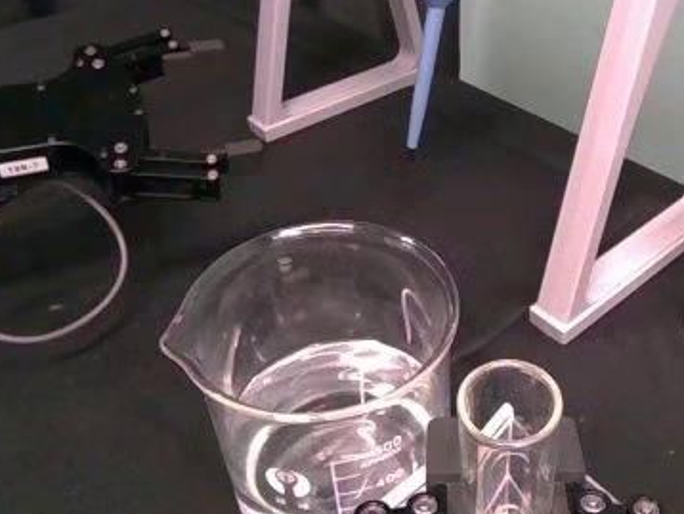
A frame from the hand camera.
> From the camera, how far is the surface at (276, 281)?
The camera is separated from the surface at (276, 281) by 299 millimetres.
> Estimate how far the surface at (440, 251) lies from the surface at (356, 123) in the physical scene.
Going straight from the surface at (356, 123) to the surface at (440, 251) covers 167 millimetres.
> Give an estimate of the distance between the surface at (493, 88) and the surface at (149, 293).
The estimated distance from the surface at (149, 293) to the surface at (493, 88) is 695 millimetres.
